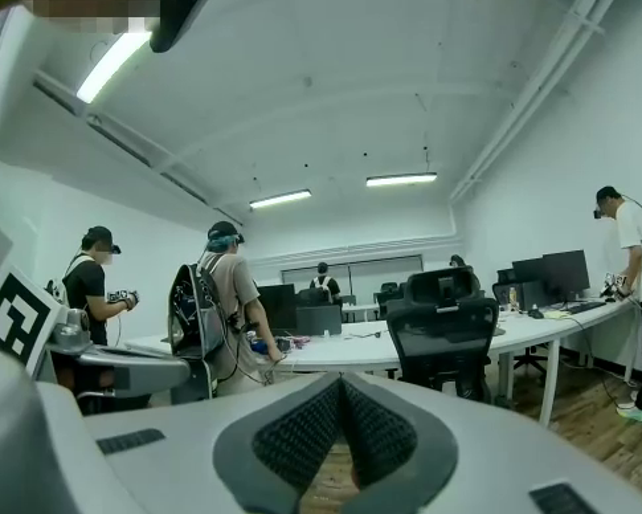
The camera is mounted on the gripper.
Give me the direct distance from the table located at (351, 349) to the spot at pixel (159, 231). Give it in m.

3.8 m

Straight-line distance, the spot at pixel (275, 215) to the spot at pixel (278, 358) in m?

4.5 m

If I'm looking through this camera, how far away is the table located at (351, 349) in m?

1.2 m

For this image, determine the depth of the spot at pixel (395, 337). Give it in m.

0.8 m

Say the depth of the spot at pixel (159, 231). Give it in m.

3.2 m

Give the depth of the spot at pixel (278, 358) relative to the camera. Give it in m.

1.0 m

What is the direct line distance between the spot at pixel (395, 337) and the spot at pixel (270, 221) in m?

4.8 m

